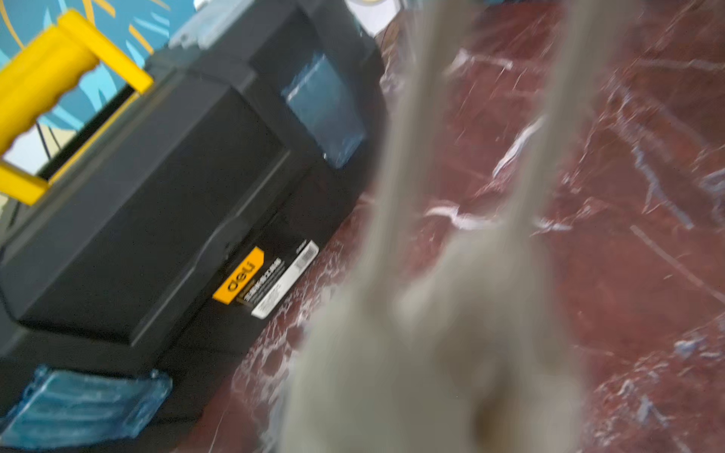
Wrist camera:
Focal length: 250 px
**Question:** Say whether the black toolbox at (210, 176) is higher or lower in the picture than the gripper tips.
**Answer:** Higher

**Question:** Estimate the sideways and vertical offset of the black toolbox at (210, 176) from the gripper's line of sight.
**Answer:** Left by 0.104 metres; up by 0.038 metres

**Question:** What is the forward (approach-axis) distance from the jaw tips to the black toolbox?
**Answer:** 0.106 metres

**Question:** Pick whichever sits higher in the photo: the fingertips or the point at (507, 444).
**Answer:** The fingertips

